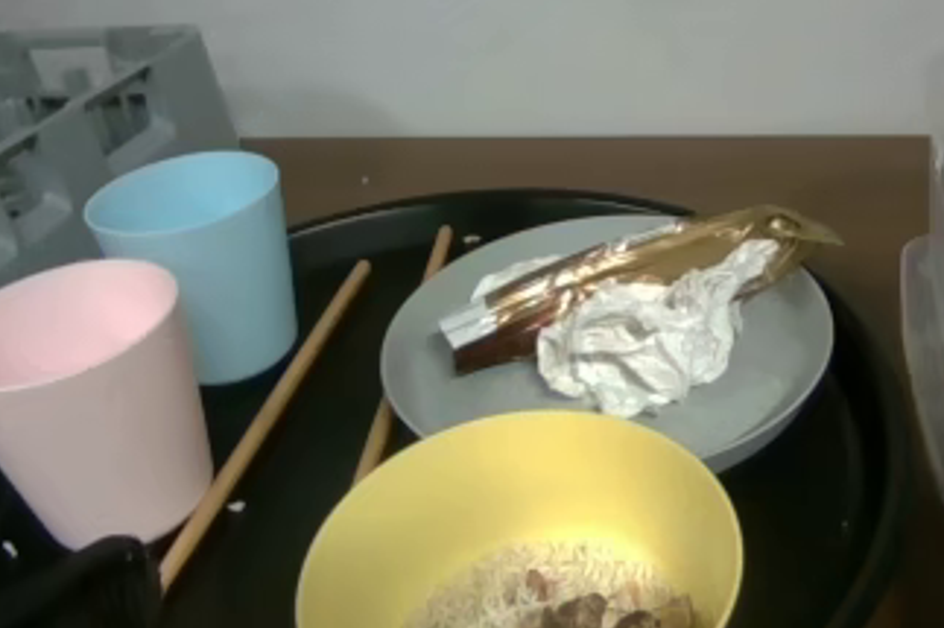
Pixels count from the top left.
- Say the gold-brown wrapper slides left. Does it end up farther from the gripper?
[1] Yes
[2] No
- [1] Yes
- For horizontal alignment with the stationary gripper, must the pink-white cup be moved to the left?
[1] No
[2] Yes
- [1] No
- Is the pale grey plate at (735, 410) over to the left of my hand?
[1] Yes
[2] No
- [2] No
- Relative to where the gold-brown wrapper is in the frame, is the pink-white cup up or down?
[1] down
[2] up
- [1] down
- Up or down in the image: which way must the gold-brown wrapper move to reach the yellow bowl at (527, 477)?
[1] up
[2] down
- [2] down
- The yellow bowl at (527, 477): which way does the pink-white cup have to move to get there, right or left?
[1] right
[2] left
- [1] right
